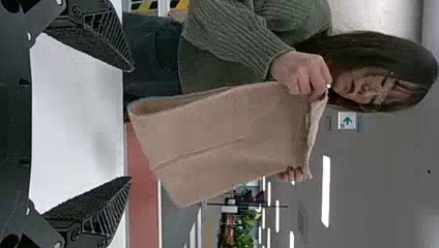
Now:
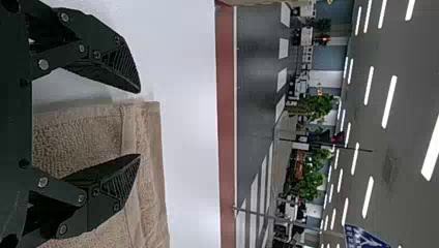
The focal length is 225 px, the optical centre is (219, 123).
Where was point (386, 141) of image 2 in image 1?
[297, 196]
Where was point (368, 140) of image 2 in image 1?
[284, 196]
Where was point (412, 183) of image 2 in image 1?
[319, 231]
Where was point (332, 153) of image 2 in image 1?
[259, 213]
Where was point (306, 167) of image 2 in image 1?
[237, 231]
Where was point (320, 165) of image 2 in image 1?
[250, 227]
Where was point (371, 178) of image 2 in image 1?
[291, 232]
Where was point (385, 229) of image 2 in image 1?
out of view
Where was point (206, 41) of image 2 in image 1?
[115, 141]
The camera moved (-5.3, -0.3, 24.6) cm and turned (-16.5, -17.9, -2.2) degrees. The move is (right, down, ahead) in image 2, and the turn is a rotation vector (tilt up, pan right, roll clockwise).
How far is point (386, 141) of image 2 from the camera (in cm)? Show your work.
In image 1: (297, 196)
Lens distortion: small
Corrected for the turn = (297, 196) rotated by (16.5, 17.9, 2.2) degrees = (379, 139)
Parallax in x = 379 - 386 = -7 px, too small to triangulate
Estimated depth ≈ 521.9 cm
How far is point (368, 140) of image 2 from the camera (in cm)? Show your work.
In image 1: (284, 196)
Lens distortion: small
Corrected for the turn = (284, 196) rotated by (16.5, 17.9, 2.2) degrees = (363, 138)
Parallax in x = 363 - 368 = -5 px, too small to triangulate
Estimated depth ≈ 683.6 cm
